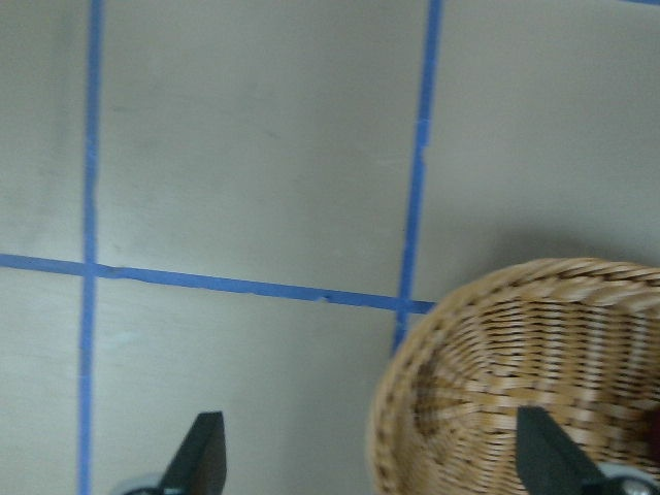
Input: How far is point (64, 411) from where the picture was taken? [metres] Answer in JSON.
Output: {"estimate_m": 0.373}
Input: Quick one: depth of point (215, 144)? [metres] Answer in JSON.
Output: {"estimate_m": 0.345}
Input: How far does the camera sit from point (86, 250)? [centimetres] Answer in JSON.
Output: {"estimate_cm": 35.6}
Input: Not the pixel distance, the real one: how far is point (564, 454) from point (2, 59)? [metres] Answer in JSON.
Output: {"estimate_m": 0.411}
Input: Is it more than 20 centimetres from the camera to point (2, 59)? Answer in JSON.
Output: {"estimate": true}
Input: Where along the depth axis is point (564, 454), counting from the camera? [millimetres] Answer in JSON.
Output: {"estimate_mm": 116}
